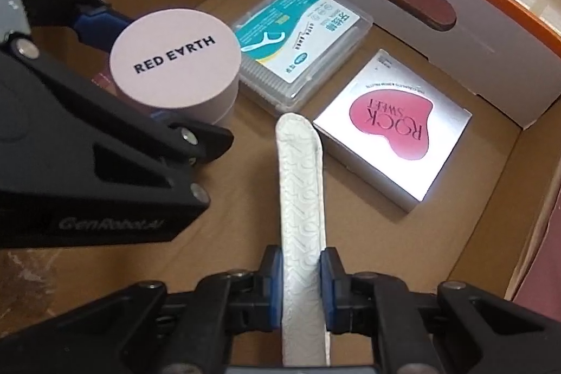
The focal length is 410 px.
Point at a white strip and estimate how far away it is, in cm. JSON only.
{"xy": [301, 197], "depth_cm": 15.5}
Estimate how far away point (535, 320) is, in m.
0.067
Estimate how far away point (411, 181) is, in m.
0.191
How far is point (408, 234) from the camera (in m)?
0.199
